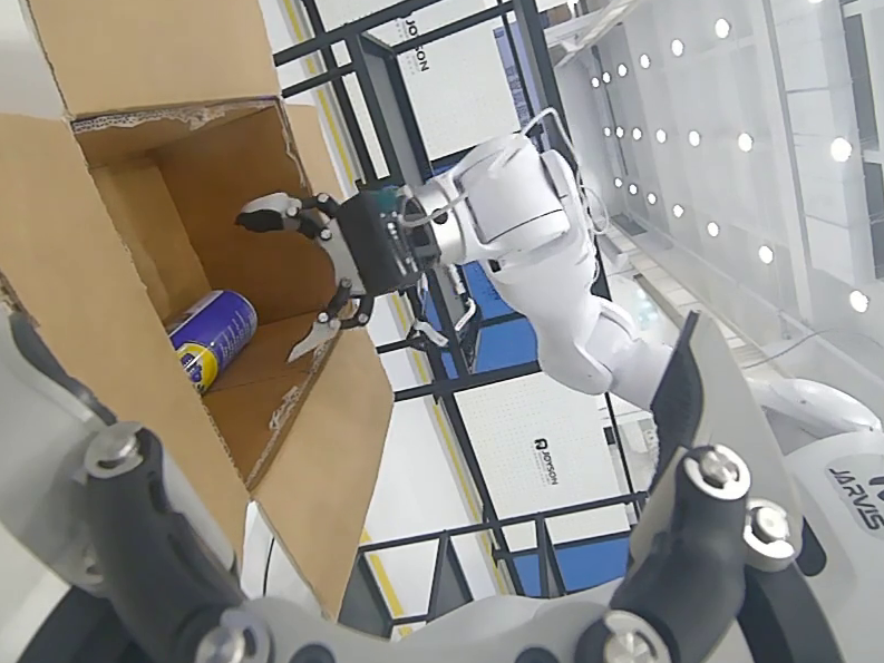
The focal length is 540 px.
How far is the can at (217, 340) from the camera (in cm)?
49.1
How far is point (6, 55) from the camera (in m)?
0.410
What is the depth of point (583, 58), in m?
6.103
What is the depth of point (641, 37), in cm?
586.5
